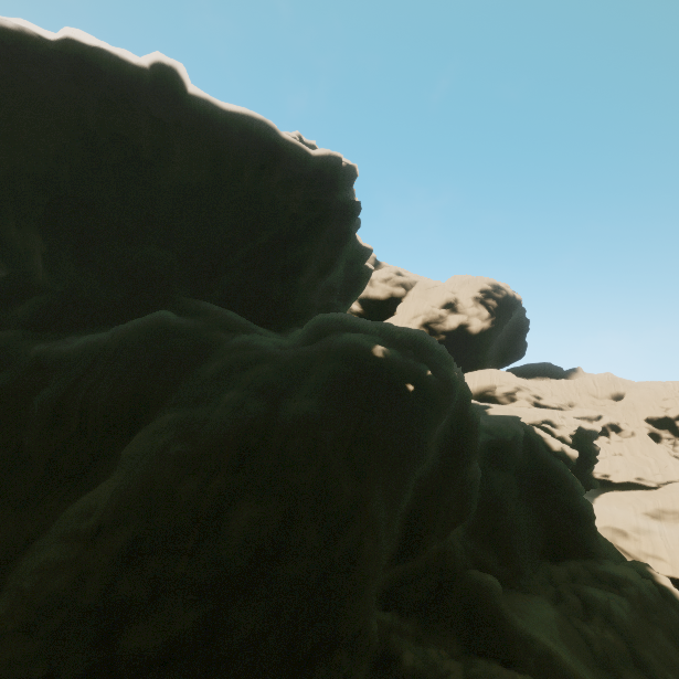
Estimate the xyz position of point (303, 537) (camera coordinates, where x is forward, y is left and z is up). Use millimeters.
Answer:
(11359, 1160, -6324)

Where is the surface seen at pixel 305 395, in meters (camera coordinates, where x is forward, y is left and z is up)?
(14.67, 1.41, -2.33)

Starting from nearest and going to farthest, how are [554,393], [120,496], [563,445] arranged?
[120,496]
[563,445]
[554,393]

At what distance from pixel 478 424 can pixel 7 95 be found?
1326 inches

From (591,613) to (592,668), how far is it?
15.3ft

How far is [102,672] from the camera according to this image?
1072 cm

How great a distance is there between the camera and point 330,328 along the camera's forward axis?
20551 mm

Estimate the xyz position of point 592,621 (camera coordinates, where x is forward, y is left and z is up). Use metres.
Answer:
(19.36, -13.92, -15.48)

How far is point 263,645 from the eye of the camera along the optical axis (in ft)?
35.8

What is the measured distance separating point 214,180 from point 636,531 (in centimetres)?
5911

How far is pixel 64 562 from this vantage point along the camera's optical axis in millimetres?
11775

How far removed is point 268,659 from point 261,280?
23834 millimetres

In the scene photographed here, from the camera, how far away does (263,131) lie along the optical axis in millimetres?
28972

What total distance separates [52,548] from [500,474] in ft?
79.2

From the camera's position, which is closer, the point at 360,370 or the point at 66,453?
the point at 360,370

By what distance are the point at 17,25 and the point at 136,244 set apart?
14176 mm

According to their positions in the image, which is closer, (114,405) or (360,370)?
(360,370)

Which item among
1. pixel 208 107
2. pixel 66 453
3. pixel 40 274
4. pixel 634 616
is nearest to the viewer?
pixel 66 453

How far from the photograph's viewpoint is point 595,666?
16518 millimetres

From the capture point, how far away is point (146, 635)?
10.5m

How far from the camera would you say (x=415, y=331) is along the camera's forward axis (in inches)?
830

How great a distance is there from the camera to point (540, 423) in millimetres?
34411

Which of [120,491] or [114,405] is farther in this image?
[114,405]
